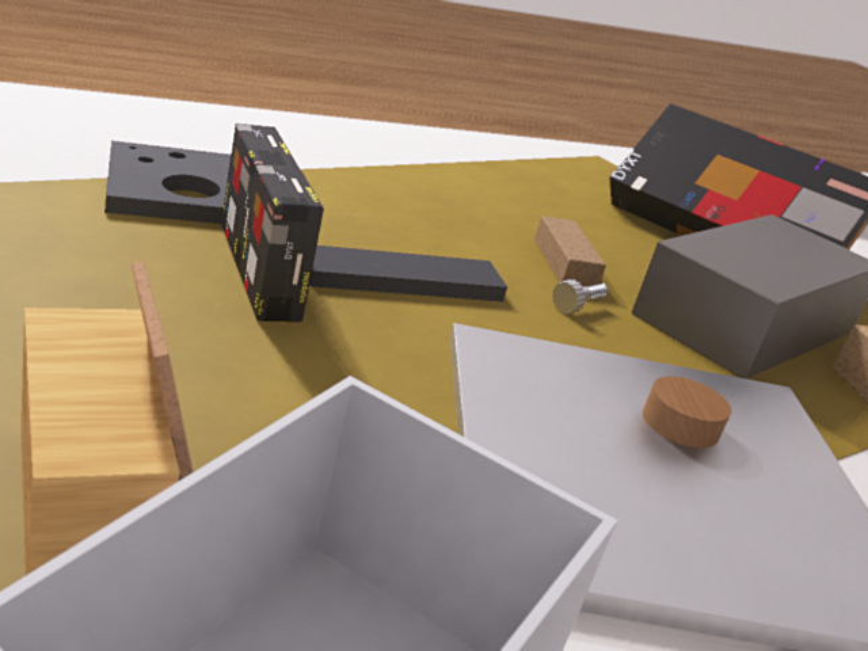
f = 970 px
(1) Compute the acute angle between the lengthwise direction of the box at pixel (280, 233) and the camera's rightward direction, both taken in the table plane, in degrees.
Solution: 70
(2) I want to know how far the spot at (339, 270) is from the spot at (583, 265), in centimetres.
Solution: 16
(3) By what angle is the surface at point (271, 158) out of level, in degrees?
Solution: 0
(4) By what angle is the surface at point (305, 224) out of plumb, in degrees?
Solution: 0
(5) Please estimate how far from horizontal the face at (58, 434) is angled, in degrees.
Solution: 0
